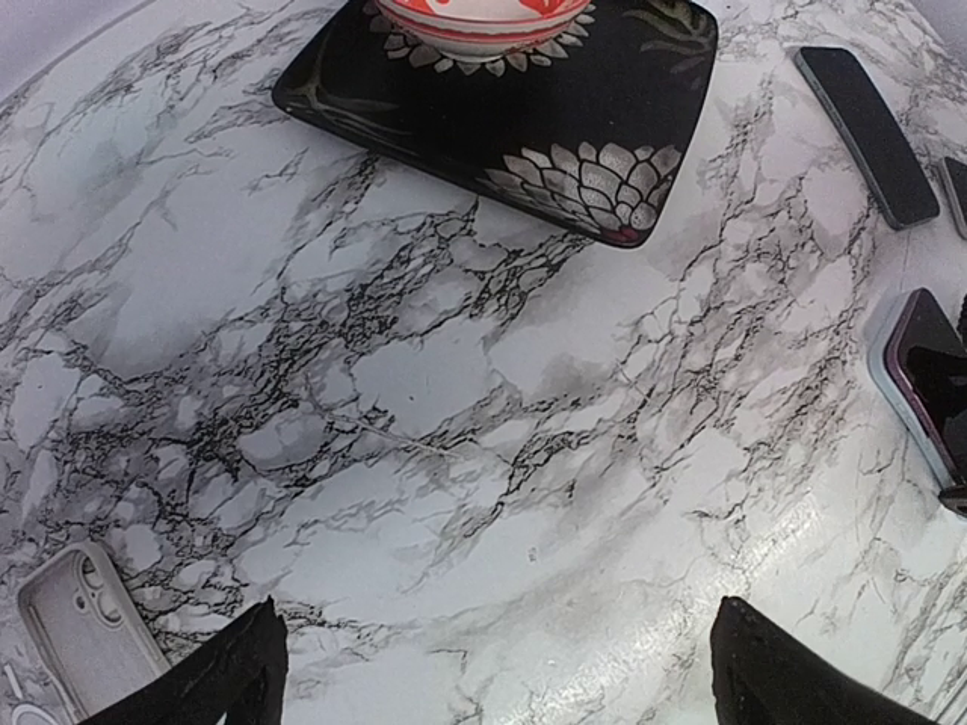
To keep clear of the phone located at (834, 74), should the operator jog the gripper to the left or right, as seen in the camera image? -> left
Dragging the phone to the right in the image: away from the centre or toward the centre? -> away from the centre
